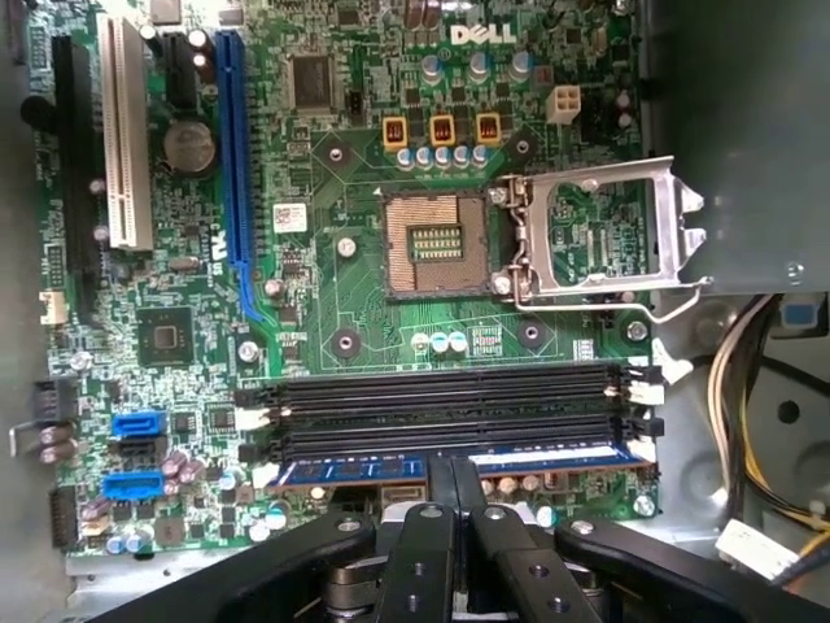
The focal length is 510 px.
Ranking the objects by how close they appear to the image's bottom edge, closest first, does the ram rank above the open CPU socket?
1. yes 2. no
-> 1
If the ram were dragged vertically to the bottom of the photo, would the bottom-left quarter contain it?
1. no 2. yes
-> 1
